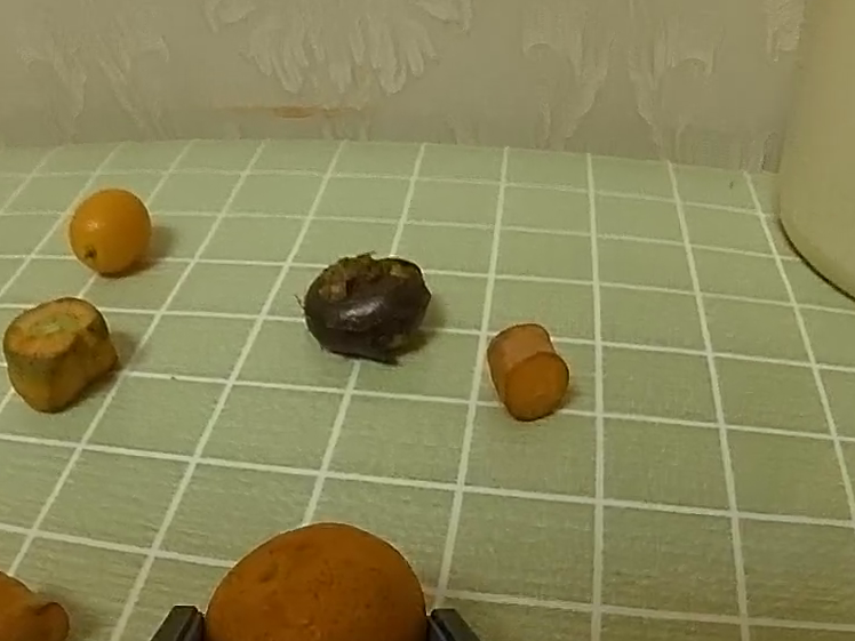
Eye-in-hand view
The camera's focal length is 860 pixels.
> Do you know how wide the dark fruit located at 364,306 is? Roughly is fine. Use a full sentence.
In reality, the dark fruit located at 364,306 is 4 centimeters wide.
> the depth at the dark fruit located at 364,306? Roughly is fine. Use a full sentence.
In camera coordinates, the dark fruit located at 364,306 has a depth of 26 centimeters.
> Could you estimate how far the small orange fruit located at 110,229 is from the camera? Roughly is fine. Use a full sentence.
The distance between the lens and the small orange fruit located at 110,229 is 31 centimeters.
